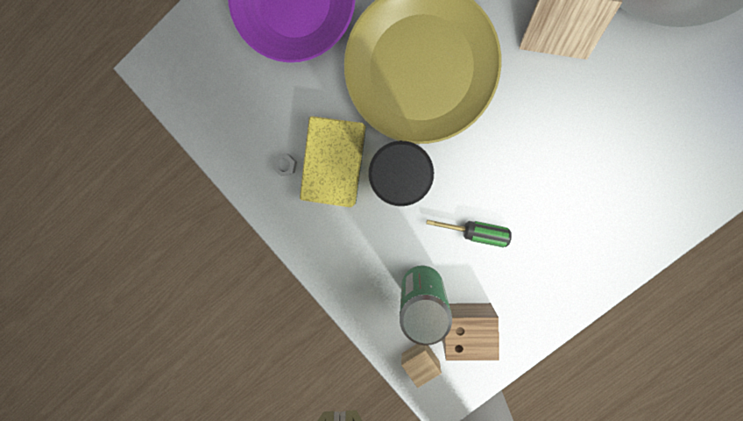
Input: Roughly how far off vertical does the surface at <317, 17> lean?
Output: 90 deg.
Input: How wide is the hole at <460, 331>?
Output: 1.0 cm.
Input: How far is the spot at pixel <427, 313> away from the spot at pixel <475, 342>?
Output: 11.7 cm.
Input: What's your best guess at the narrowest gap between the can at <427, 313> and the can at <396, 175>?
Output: 8.9 cm.
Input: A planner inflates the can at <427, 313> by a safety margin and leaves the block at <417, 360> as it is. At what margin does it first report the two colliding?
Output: 4.6 cm.
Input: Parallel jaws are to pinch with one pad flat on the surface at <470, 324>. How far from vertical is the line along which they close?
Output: 0 deg.
